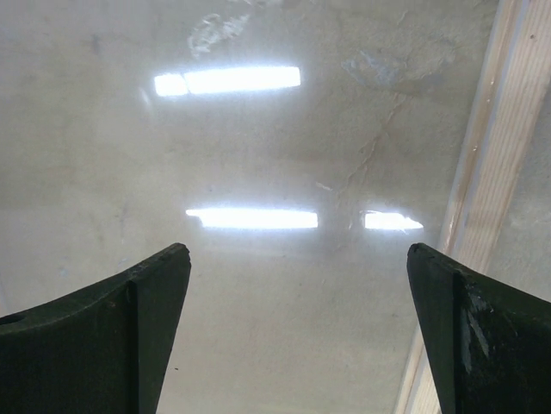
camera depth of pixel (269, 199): 0.201 m
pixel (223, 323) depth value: 0.245 m
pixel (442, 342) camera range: 0.111 m
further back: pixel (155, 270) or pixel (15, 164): Pixel (15, 164)
